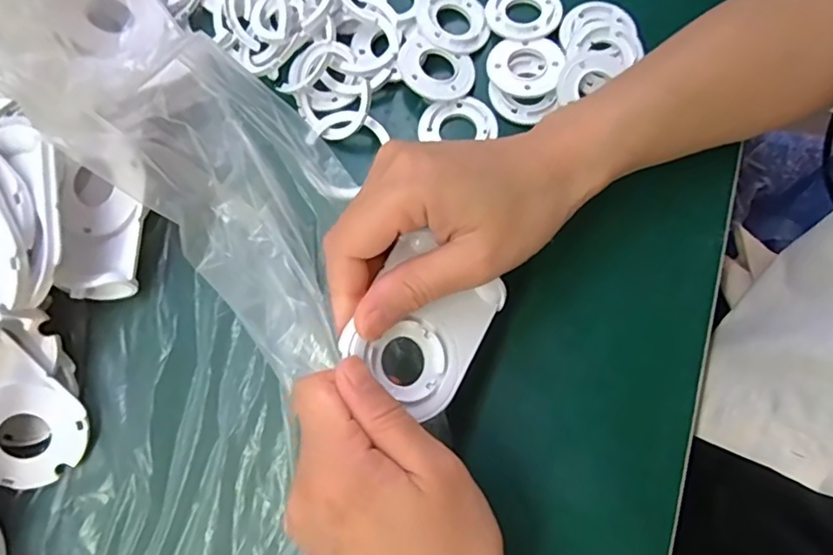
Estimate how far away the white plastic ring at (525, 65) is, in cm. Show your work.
Edges: (485, 66), (564, 66)
Physical size ≈ 4.5 cm
Size in the image = 564 - 485 = 79 px
Focal length ≈ 580 px
Distance from the camera = focal length · physical size / size in the image = 580 · 4.5 / 79 = 33.0 cm
